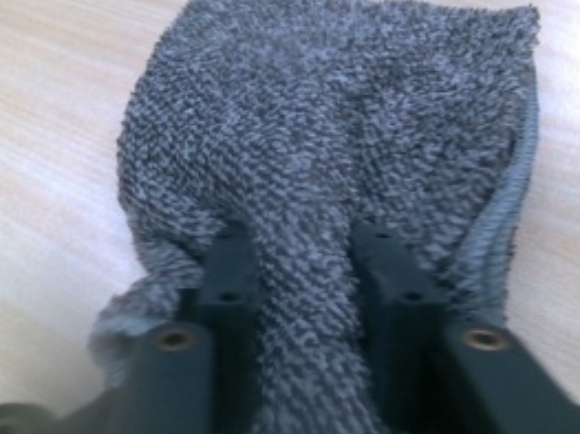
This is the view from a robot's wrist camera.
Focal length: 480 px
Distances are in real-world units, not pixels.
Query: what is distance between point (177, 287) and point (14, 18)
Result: Roughly 0.15 metres
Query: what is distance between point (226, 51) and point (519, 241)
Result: Roughly 0.09 metres
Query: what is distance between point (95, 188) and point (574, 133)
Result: Roughly 0.14 metres
